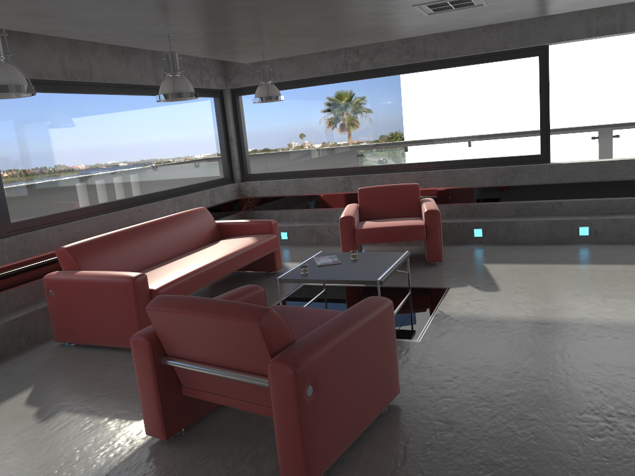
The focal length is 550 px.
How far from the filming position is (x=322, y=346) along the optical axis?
266 cm

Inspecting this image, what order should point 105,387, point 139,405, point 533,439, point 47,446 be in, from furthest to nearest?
point 105,387 → point 139,405 → point 47,446 → point 533,439

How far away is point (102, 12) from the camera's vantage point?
388 centimetres

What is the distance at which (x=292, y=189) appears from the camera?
864 centimetres

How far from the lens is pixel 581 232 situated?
22.3ft

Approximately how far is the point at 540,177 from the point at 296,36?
3743 millimetres

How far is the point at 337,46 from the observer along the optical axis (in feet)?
21.5

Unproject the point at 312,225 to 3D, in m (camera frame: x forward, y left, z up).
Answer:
(8.21, 0.08, 0.18)

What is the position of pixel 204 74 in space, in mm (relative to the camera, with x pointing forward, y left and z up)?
(8148, 1677, 2421)

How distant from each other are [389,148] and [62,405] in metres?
5.71

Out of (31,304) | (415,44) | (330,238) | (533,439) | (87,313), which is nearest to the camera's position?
(533,439)

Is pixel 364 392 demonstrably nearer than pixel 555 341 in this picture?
Yes

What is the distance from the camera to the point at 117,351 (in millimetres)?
4684

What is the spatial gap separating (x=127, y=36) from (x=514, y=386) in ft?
13.7

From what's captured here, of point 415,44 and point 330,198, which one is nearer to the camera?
point 415,44

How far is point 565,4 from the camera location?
5286mm

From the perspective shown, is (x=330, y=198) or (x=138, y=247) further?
(x=330, y=198)

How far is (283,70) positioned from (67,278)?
15.9 ft

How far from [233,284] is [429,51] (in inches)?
160

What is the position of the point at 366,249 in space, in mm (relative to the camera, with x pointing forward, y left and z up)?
(7636, -676, -159)

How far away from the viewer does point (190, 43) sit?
5449 millimetres

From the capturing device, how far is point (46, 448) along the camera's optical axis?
10.6 ft

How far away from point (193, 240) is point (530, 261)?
12.7 feet
